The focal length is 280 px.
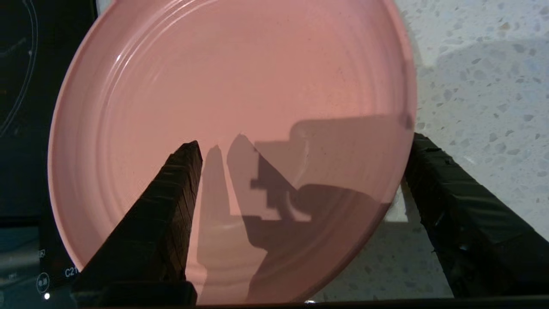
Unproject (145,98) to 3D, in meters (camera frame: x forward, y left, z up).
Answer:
(0.185, 0.085, 0.040)

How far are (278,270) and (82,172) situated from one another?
0.143 meters

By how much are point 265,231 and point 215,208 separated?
0.030 m

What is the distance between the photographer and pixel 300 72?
0.498 ft

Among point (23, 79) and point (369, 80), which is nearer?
point (369, 80)

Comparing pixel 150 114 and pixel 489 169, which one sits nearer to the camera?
pixel 489 169

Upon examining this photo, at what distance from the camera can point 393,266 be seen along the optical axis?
0.123 metres

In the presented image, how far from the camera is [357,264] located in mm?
128

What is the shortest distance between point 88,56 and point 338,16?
163mm

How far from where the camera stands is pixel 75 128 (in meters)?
0.184

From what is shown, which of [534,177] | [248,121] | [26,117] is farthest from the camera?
[26,117]

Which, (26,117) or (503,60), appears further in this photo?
(26,117)

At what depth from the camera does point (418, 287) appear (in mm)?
118

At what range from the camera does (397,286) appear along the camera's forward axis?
121mm

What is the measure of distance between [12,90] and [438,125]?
32.3 centimetres

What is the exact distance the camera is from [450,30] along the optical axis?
0.126 meters

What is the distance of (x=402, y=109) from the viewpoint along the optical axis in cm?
11.8

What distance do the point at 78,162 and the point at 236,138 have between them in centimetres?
11.1

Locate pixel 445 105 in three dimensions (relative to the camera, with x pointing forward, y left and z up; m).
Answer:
(0.122, -0.075, 0.023)

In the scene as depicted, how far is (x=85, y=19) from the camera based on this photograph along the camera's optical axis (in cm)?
23.6

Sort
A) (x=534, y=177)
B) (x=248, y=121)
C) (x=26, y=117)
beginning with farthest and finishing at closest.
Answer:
(x=26, y=117)
(x=248, y=121)
(x=534, y=177)

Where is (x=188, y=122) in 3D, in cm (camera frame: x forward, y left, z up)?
(17.1, 5.2, 2.2)

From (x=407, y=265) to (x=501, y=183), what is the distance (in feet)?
0.165
